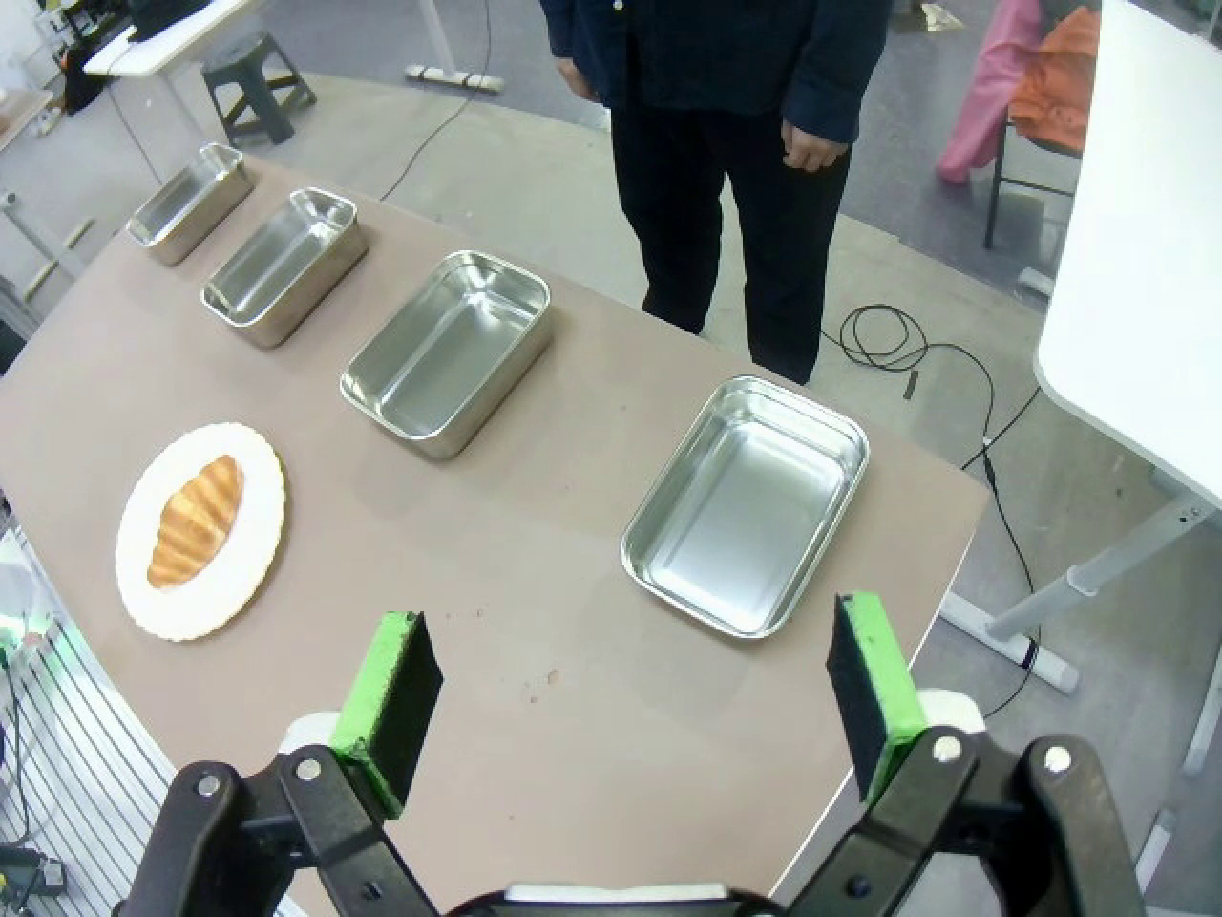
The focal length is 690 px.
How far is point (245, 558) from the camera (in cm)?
55.7
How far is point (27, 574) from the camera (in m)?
0.756
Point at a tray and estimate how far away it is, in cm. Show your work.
Pixel: (745, 503)
Edge pixels: (667, 463), (825, 547)
Apparent size = sqrt((825 - 667)^2 + (547 - 463)^2) = 179 px
Physical size ≈ 13.4 cm
Distance from the camera = focal length * physical size / apparent size = 690 * 13.4 / 179 = 51.7 cm
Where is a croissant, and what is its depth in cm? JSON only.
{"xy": [197, 522], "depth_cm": 55.3}
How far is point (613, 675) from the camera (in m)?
0.490
